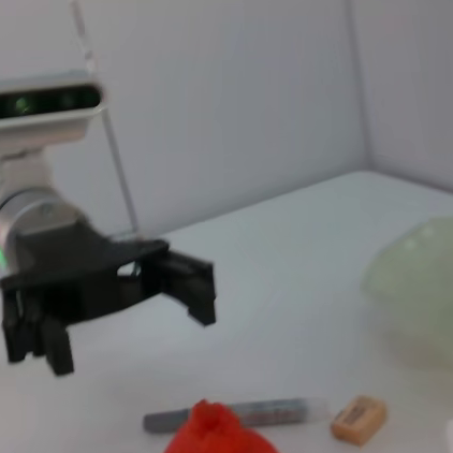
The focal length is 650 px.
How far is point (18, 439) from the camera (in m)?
0.491
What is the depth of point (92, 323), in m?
0.659
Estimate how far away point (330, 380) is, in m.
0.469
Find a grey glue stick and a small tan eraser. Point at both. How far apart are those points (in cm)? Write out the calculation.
Grey glue stick: at (249, 412), depth ≈ 43.7 cm
Small tan eraser: at (357, 418), depth ≈ 40.5 cm
Difference across the image ≈ 6.6 cm
Depth difference = 43.7 - 40.5 = 3.2 cm
Distance = sqrt(difference across the image^2 + depth difference^2) = sqrt(6.6^2 + 3.2^2) = 7.3 cm
